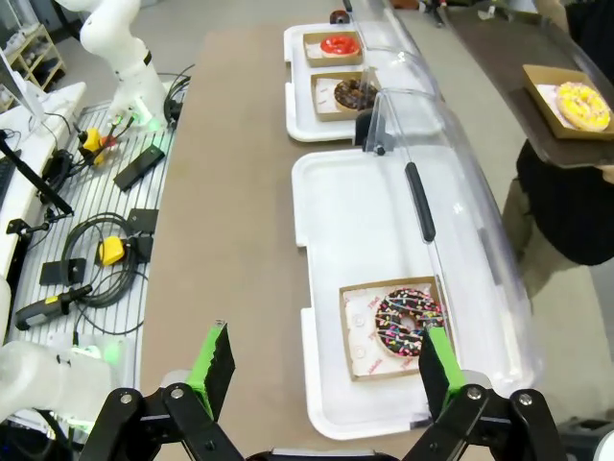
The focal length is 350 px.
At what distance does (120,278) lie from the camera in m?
0.69

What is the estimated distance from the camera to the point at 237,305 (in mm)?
506

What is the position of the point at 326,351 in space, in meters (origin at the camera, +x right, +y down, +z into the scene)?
(0.020, 0.157, 0.462)

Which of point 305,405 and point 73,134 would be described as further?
point 73,134

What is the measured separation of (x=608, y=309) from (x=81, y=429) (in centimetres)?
203.9

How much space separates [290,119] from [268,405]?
0.51 meters

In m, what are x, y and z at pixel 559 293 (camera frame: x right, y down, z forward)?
(1.138, 0.255, 1.303)

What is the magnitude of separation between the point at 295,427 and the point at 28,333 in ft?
2.32

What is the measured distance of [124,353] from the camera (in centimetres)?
61.4

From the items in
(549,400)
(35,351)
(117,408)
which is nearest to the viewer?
(117,408)

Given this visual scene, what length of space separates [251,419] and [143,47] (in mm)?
919

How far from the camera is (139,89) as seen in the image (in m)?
0.83

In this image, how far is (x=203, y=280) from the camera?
52.7 cm

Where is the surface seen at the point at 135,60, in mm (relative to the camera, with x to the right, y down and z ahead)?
(-469, -470, 761)

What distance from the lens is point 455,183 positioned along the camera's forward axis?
402mm

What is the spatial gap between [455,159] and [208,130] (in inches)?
19.64

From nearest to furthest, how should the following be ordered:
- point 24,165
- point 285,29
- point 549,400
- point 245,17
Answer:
point 24,165
point 285,29
point 549,400
point 245,17

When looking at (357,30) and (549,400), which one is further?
(549,400)

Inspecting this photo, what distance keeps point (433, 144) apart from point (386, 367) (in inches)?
11.90

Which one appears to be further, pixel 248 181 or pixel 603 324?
pixel 603 324

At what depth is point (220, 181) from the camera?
2.031 ft

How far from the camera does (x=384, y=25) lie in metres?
0.56

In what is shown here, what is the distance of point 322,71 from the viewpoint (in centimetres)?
74.5
